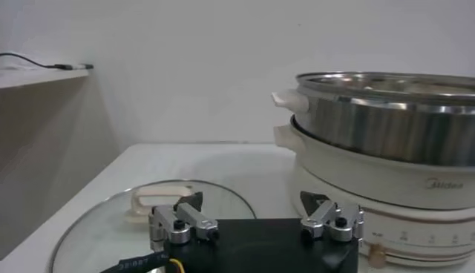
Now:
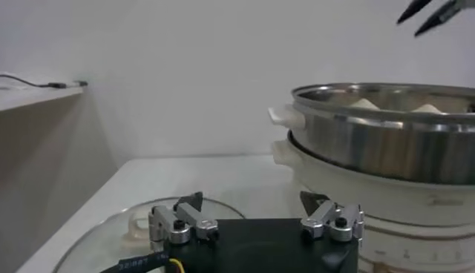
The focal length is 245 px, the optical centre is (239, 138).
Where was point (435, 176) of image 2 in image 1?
[437, 158]
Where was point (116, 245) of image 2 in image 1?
[119, 222]
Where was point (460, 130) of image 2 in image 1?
[464, 112]
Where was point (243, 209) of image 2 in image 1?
[244, 193]
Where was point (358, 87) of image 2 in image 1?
[362, 76]
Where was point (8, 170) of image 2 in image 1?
[13, 150]
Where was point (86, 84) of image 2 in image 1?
[92, 67]
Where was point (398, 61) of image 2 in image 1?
[404, 53]
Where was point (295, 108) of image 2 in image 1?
[298, 92]
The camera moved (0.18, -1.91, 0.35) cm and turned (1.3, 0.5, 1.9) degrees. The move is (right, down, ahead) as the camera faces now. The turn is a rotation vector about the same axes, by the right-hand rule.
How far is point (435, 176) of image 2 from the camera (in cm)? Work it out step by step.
Match in image 1: (437, 158)
Lens distortion: small
With the camera's turn undone = (437, 158) rotated by (-1.3, -0.5, -1.9) degrees = (434, 157)
Shift in y = 157 - 176 = -19 px
Pixels from centre = 157 - 138 = 19 px
Depth = (focal length · move down - pixels from centre · move ahead) / shift = (245 · (-1.91) - 19 · 0.35) / (-19) = (-467.95 - 6.65) / (-19) = -474.6 / (-19) = 25.0 cm
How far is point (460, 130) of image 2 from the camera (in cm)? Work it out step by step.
Match in image 1: (464, 112)
Lens distortion: small
With the camera's turn undone = (464, 112) rotated by (-1.3, -0.5, -1.9) degrees = (459, 110)
Shift in y = 110 - 130 = -20 px
Pixels from centre = 110 - 138 = -28 px
Depth = (focal length · move down - pixels from centre · move ahead) / shift = (245 · (-1.91) - (-28) · 0.35) / (-20) = (-467.95 - (-9.8)) / (-20) = -458.15 / (-20) = 22.9 cm
